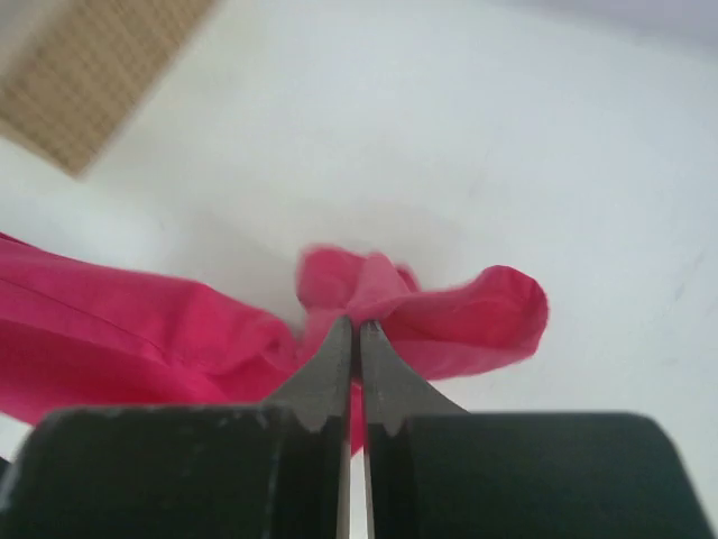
Question: Tell me how far into the scene the point at (54, 27) sits, measured from the camera.
Options: 0.972 meters | 0.630 meters | 0.409 meters
Answer: 0.409 meters

Question: For this image, determine the depth of the point at (122, 85).
Options: 0.157 meters | 0.088 meters | 0.504 meters | 0.282 meters
Answer: 0.504 meters

Question: Camera distance of the point at (435, 236)?
Options: 0.976 meters | 0.210 meters | 0.453 meters
Answer: 0.453 meters

Question: Tell me the distance between the point at (239, 181) and the point at (194, 271).
Options: 0.113 meters | 0.231 meters | 0.472 meters
Answer: 0.113 meters

Question: Let me know the depth of the point at (221, 100).
Options: 0.892 meters | 2.531 meters | 1.502 meters | 0.529 meters
Answer: 0.529 meters

Question: Depth of the point at (194, 271) from the viewer?
Options: 0.462 meters | 0.111 meters | 0.227 meters
Answer: 0.462 meters

Question: Guess how far the point at (239, 181) is from the lens.
Options: 0.230 meters | 0.492 meters
Answer: 0.492 meters

Question: How far off is the point at (657, 40) from whoever took this picture?
Options: 0.720 meters | 0.499 meters
Answer: 0.499 meters

